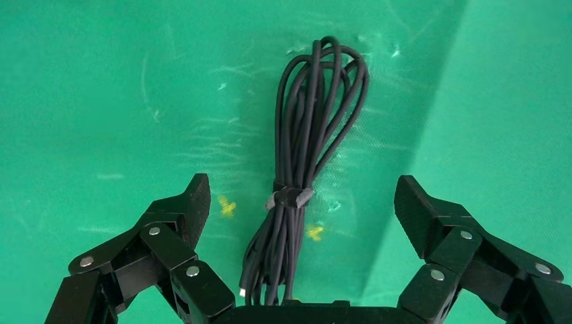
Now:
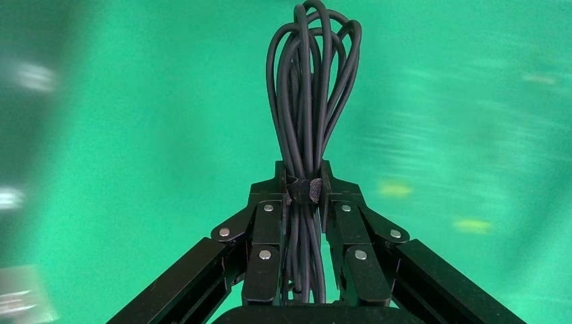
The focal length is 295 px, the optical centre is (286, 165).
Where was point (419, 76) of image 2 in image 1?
[189, 62]
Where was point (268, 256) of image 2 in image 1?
on the gripper
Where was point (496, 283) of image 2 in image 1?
[305, 282]
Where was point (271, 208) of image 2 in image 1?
on the gripper
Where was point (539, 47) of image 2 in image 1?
[305, 24]
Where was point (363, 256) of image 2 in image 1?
on the gripper
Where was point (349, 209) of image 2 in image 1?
on the gripper
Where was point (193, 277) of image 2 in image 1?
on the gripper
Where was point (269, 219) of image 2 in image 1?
on the gripper
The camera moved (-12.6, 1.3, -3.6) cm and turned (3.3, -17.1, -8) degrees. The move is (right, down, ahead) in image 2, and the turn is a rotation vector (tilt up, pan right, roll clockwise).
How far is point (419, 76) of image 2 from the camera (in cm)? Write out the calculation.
Same point in image 1: (189, 62)
Lens distortion: small
Corrected for the turn = (189, 62) rotated by (-3.3, 17.1, 8) degrees = (294, 79)
Shift in x = 294 - 419 = -125 px
Pixels from centre = 294 - 286 = 8 px
Depth = (focal length × move right - pixels from centre × move ahead) / shift = (295 × (-12.6) - 8 × (-3.6)) / (-125) = (-3717 - (-28.8)) / (-125) = -3688.2 / (-125) = 29.5 cm
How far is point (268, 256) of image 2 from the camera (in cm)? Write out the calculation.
Same point in image 1: it moves with the camera, so can't triangulate
Depth by eye ≈ 9.3 cm
